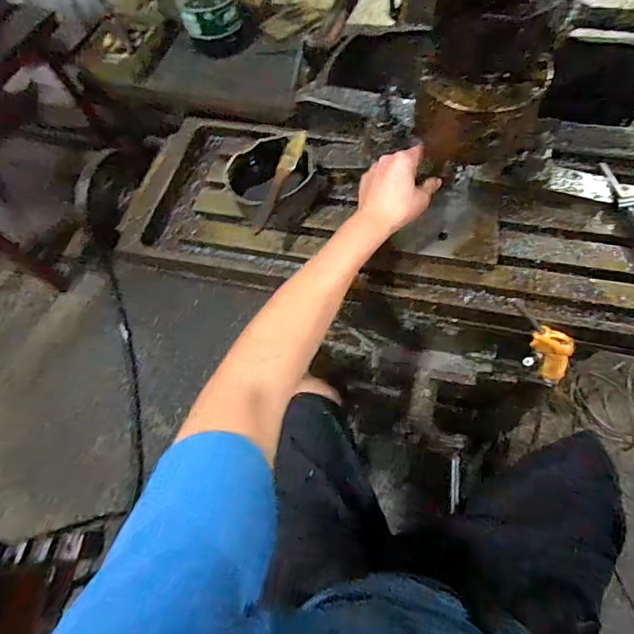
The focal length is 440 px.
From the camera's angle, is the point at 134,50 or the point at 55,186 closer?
the point at 134,50

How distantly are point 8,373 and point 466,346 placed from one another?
1565 mm

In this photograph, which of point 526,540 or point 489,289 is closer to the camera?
point 489,289

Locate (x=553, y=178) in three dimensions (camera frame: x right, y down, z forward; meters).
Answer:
(0.283, -0.165, 0.488)

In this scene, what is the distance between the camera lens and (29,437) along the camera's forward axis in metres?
1.627

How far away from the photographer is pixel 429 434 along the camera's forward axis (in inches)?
25.41

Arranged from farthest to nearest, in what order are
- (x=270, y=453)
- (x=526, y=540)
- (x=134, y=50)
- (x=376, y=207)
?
(x=134, y=50), (x=526, y=540), (x=376, y=207), (x=270, y=453)

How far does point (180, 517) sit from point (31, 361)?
1.617 m

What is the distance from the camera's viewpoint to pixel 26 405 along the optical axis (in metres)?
1.631

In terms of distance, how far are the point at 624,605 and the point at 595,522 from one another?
2.783 ft

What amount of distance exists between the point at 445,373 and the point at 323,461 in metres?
0.213

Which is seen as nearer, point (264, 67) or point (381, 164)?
point (381, 164)

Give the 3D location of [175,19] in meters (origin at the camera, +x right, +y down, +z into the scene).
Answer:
(-0.444, -0.939, 1.335)

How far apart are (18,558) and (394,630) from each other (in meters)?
0.537

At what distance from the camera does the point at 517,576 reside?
54.7 cm

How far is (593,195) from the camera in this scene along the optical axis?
1.573 ft

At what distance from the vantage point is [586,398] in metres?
1.243

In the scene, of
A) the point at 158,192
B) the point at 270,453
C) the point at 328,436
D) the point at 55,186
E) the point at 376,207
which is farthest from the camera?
the point at 55,186

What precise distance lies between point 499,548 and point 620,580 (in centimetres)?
85.3

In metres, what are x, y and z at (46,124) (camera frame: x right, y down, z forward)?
(-0.911, -0.664, 1.533)

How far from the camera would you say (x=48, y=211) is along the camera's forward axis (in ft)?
5.430

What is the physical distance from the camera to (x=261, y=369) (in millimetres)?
362

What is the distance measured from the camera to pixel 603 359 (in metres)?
1.192
